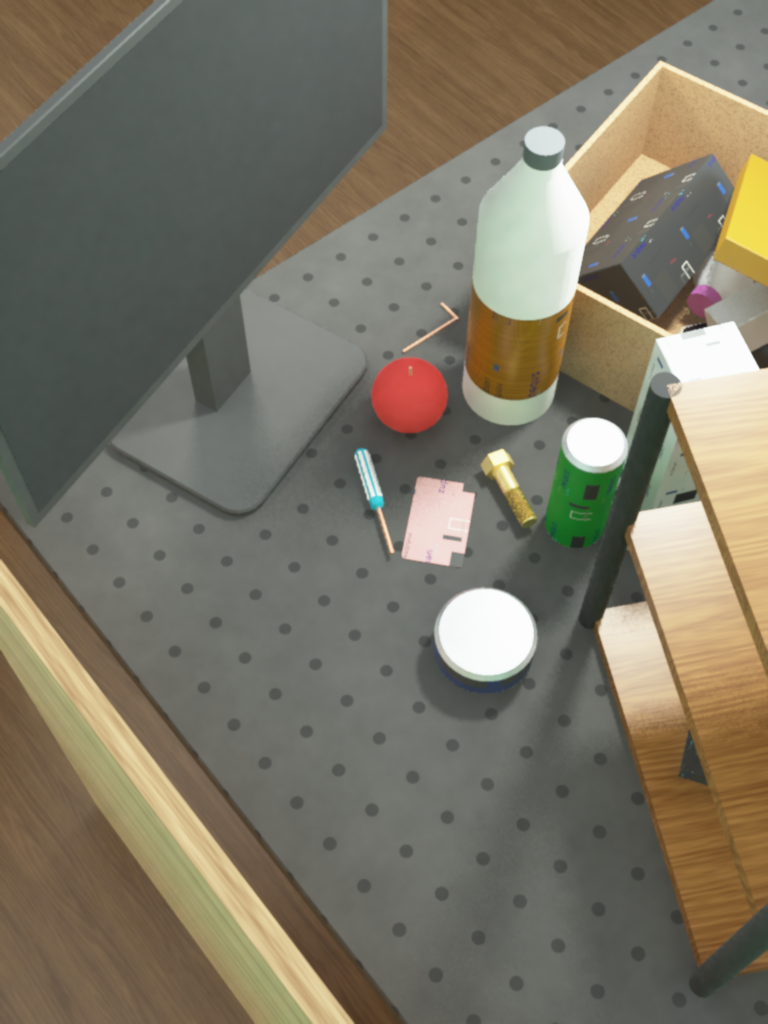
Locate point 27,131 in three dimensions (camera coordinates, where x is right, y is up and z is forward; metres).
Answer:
(-0.211, 0.225, 0.757)

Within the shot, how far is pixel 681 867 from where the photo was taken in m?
0.977

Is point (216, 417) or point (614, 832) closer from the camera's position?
point (614, 832)

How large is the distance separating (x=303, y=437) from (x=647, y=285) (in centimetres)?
34.3

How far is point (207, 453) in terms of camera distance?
1171mm

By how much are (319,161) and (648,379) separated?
13.41 inches

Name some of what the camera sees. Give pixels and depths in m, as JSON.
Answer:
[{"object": "hex key", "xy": [437, 330], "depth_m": 1.253}, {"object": "bolt", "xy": [509, 486], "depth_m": 1.143}]

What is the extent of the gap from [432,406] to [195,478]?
22.4cm

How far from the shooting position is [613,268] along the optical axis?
45.59 inches

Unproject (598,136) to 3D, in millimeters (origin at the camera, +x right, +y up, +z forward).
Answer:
(205, 359, 1224)

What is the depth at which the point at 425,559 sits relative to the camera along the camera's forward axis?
1.127 meters

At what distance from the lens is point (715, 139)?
4.265ft

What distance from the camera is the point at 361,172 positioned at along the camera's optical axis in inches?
104.71

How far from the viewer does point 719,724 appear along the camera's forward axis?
34.01 inches

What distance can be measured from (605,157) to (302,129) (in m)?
0.365

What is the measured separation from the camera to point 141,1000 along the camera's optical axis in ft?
6.017

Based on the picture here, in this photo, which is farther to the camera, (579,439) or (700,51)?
(700,51)

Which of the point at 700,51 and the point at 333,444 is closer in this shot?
the point at 333,444
